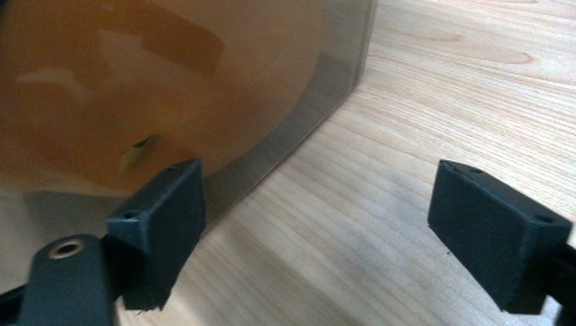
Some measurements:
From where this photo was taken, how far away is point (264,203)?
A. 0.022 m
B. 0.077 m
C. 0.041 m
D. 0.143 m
D. 0.143 m
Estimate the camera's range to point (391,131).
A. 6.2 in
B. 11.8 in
A. 6.2 in
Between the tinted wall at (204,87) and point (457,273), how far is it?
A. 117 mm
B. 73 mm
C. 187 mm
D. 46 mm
A. 117 mm
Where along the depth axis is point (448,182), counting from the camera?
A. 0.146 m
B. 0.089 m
B. 0.089 m
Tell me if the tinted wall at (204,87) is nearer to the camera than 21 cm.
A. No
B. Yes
B. Yes
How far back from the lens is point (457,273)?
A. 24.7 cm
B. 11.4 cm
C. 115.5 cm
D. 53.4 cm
B. 11.4 cm
